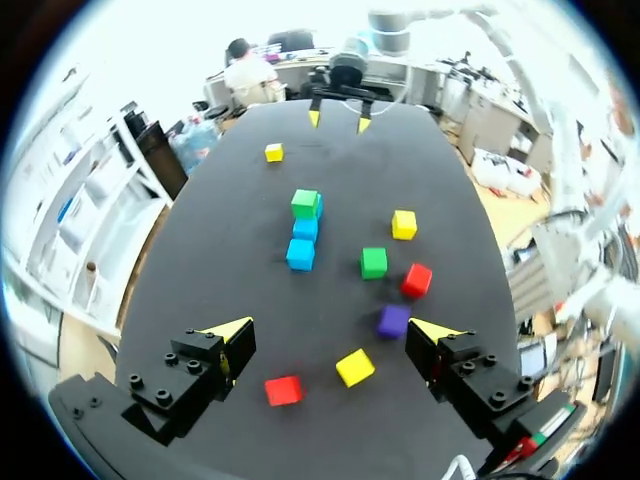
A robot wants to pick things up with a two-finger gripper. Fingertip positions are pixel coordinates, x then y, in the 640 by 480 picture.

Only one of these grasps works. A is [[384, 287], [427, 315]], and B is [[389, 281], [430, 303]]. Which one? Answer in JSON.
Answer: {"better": "B", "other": "slips"}

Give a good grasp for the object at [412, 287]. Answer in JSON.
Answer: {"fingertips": [[396, 275], [430, 291]]}

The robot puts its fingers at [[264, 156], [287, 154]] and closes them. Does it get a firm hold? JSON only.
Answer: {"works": true}

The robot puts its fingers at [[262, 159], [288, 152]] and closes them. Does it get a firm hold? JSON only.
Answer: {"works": true}

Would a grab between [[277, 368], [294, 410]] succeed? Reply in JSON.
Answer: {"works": true}

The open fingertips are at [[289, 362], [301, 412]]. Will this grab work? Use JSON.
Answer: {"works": true}

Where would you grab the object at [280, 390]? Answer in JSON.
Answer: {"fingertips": [[264, 392], [308, 385]]}

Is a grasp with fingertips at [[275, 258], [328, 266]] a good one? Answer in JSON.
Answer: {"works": true}

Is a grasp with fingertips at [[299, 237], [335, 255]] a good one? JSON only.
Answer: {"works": false, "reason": "slips"}

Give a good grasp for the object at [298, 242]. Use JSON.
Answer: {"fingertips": [[284, 256], [320, 260]]}

